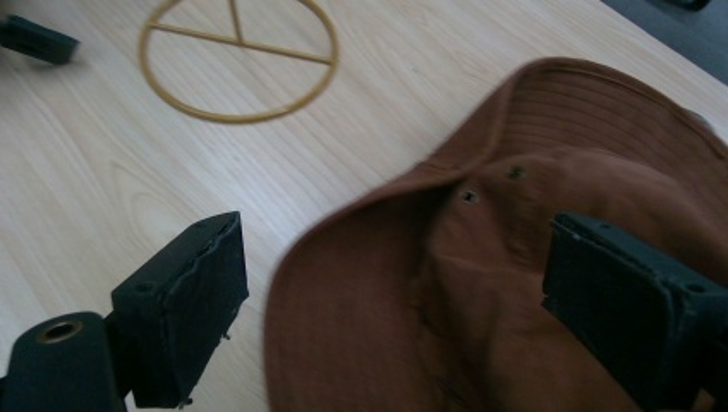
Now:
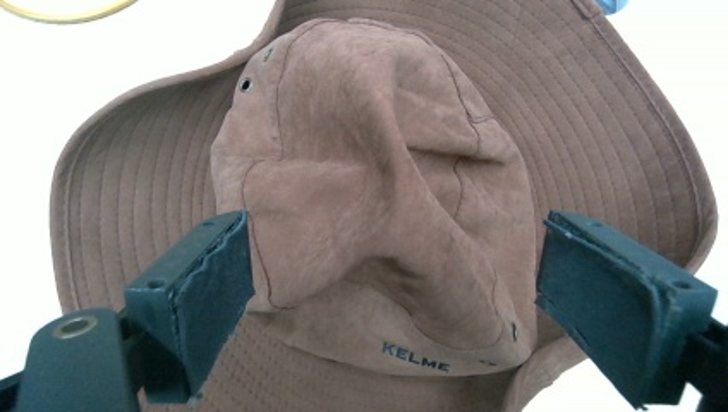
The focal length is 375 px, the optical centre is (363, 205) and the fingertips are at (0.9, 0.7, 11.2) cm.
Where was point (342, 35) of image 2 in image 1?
[615, 164]
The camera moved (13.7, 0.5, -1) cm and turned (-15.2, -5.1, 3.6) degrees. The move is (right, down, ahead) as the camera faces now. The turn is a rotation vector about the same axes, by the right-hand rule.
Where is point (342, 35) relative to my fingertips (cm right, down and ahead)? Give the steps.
Match in image 1: (615, 164)
Lens distortion: small
Without the rotation = (615, 164) rotated by (15.2, 5.1, -3.6) degrees = (682, 31)
Shift in x = 682 - 342 = 340 px
Pixels from centre = 682 - 363 = 319 px
Depth = (focal length * move right - pixels from centre * move ahead) / shift = (375 * 13.7 - 319 * (-1)) / 340 = (5137.5 - (-319)) / 340 = 5456.5 / 340 = 16.0 cm
Right of the camera = (x - centre x) * depth / focal length = (342 - 363) * 16.0 / 375 = -0.9 cm
Down from the camera = (y - centre y) * depth / focal length = (35 - 205) * 16.0 / 375 = -7.3 cm
From the fingertips = (right, down, depth) - fingertips = (-0.9, -7.3, 16.0) - (0.9, 0.7, 11.2) = (-1.8, -8.0, 4.8) cm
Between the fingers? no
